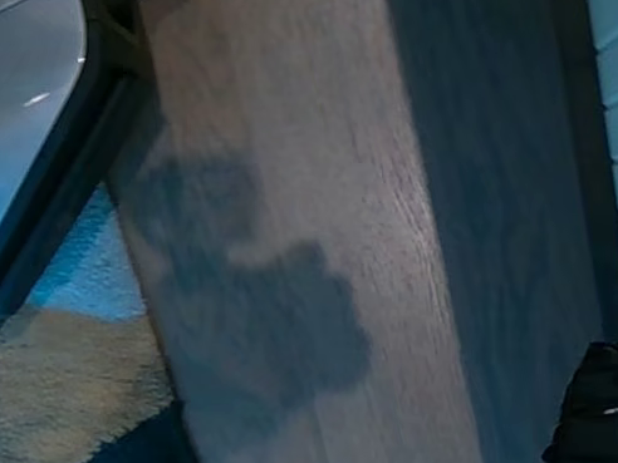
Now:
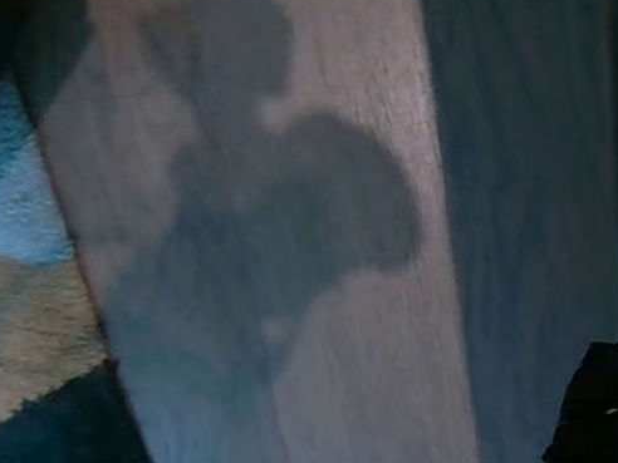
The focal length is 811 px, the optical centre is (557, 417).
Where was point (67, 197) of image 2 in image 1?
[140, 262]
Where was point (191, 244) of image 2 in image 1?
[246, 295]
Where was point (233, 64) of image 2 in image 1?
[279, 142]
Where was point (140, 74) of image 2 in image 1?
[202, 155]
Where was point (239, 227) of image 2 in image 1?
[286, 278]
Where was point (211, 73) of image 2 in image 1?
[261, 150]
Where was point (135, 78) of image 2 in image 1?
[198, 159]
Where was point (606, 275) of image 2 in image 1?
[603, 300]
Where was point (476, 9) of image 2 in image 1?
[478, 84]
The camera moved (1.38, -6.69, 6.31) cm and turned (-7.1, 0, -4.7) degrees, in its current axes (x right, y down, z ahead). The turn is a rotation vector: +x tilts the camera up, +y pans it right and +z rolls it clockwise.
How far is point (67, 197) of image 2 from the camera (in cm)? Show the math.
Match in image 1: (140, 262)
Lens distortion: small
Without the rotation = (140, 262) rotated by (7.1, 0, 4.7) degrees = (144, 119)
Shift in y = 119 - 197 = -78 px
Pixels from centre = 119 - 417 = -298 px
Depth = (focal length × move down - pixels from centre × move ahead) / shift = (811 × (-6.69) - (-298) × 6.31) / (-78) = (-5425.59 - (-1880.38)) / (-78) = -3545.21 / (-78) = 45.5 cm
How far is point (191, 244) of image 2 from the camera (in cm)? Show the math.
Match in image 1: (246, 295)
Lens distortion: small
Without the rotation = (246, 295) rotated by (7.1, 0, 4.7) degrees = (253, 164)
Shift in y = 164 - 244 = -80 px
Pixels from centre = 164 - 417 = -253 px
Depth = (focal length × move down - pixels from centre × move ahead) / shift = (811 × (-6.69) - (-253) × 6.31) / (-80) = (-5425.59 - (-1596.43)) / (-80) = -3829.16 / (-80) = 47.9 cm
